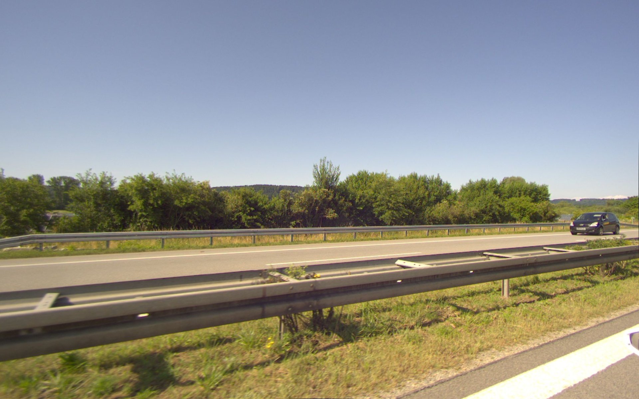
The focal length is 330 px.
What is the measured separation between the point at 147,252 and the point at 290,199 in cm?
1560

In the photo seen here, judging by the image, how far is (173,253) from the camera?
1174cm

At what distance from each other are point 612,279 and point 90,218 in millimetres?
24843

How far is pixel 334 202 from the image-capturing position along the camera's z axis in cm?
2927

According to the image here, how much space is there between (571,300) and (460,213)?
3504 centimetres

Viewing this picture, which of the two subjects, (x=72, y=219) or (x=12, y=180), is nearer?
(x=12, y=180)

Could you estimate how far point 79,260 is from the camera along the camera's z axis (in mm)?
10034

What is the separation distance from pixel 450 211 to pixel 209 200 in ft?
86.5

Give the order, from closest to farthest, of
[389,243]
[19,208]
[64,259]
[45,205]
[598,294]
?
1. [598,294]
2. [64,259]
3. [389,243]
4. [19,208]
5. [45,205]

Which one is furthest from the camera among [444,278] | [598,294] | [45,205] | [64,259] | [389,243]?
[45,205]

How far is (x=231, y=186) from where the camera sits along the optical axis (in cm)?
2576

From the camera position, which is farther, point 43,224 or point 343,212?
point 343,212

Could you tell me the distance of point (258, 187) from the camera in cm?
2661

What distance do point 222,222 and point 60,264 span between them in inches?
608

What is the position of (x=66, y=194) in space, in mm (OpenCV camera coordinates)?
(-15941, -472, 20460)

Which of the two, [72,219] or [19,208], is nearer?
[19,208]

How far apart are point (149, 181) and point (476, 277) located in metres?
21.6

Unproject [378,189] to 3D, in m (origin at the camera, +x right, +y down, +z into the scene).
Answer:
(5.66, -1.22, 33.02)

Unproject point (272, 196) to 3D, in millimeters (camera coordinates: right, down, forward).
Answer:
(-4245, -482, 28251)

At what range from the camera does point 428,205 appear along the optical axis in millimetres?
36428

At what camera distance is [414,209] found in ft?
116

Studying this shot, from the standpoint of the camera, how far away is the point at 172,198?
22.2 meters

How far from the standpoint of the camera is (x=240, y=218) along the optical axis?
2505 centimetres
